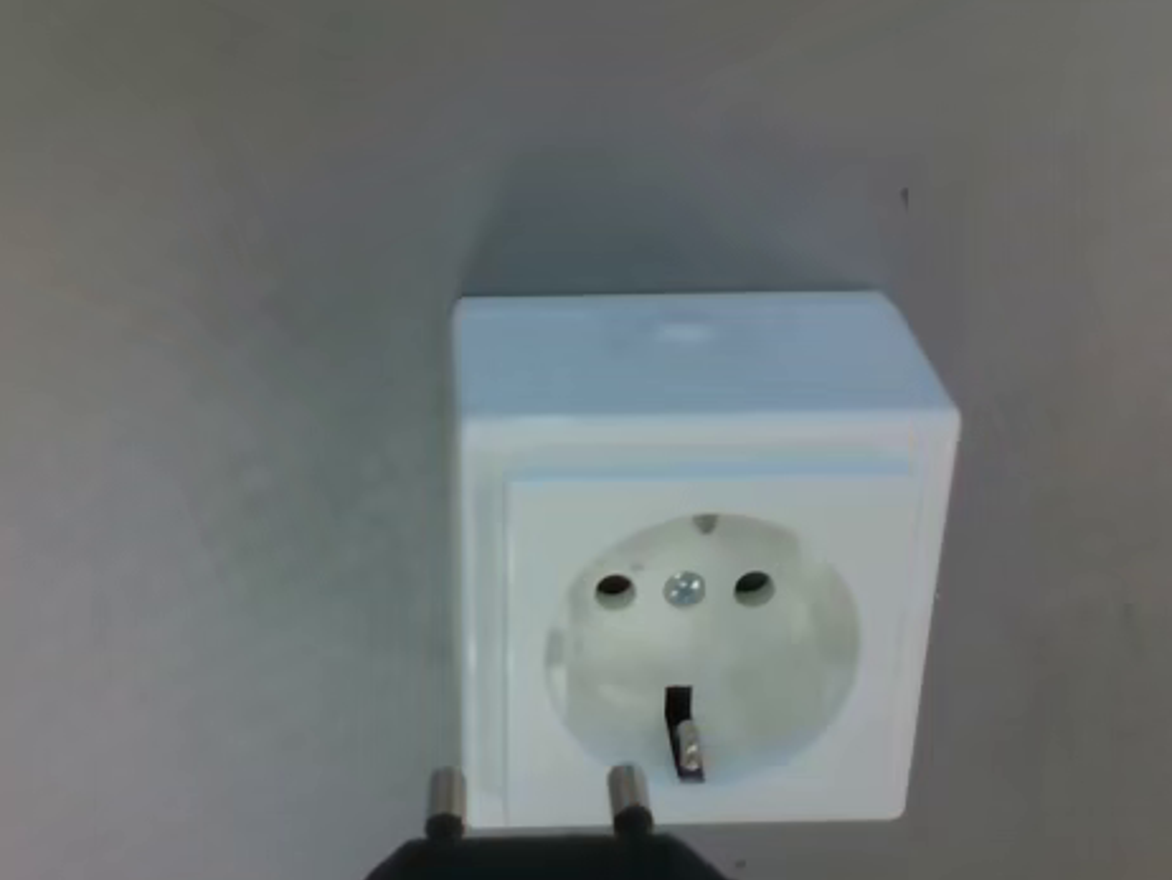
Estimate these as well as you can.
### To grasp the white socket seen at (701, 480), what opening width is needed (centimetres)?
roughly 6.0 centimetres

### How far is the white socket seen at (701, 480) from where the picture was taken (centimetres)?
roughly 18.5 centimetres

